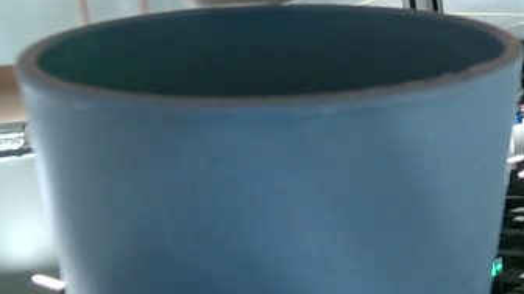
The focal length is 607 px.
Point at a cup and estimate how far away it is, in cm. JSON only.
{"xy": [276, 237], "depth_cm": 7.8}
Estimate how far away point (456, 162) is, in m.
0.09
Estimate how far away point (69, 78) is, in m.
0.10
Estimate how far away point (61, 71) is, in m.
0.10
